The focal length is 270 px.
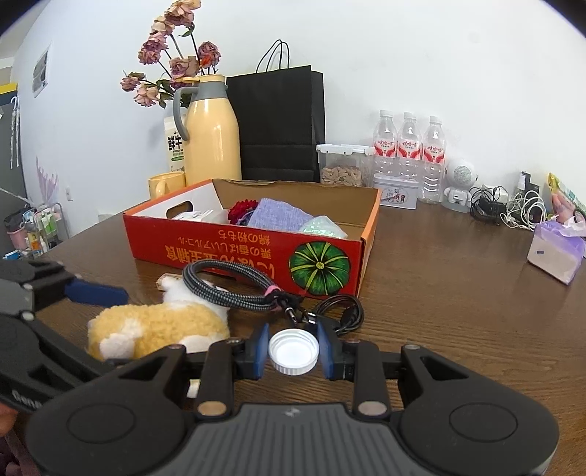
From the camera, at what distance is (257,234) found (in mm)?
261

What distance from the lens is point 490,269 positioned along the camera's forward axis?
324mm

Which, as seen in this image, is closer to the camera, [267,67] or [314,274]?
[314,274]

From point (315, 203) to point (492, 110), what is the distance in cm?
56.2

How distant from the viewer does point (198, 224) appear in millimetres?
282

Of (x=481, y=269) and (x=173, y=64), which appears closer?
(x=481, y=269)

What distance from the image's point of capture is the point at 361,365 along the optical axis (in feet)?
0.259

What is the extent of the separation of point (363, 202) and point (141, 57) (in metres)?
0.745

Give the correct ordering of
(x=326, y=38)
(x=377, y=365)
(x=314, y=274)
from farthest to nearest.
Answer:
(x=326, y=38) > (x=314, y=274) > (x=377, y=365)

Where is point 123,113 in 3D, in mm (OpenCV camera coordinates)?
(-733, -648, 871)

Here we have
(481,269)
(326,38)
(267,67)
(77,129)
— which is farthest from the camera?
(77,129)

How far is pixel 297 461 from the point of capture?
0.041m

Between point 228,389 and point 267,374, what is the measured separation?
0.137 meters

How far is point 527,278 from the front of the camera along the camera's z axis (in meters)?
0.297

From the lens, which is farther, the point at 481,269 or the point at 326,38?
the point at 326,38

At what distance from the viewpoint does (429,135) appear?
0.562m

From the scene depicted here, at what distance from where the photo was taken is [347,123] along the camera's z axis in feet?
2.131

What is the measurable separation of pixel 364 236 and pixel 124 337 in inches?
8.04

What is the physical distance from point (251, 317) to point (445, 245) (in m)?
0.333

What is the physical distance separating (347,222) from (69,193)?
1766 millimetres

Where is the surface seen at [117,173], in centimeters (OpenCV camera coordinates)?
(-82.4, -42.3, 102.8)

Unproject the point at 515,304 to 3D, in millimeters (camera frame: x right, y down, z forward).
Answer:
(272, 49, 250)

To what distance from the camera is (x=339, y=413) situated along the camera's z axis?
0.055 m
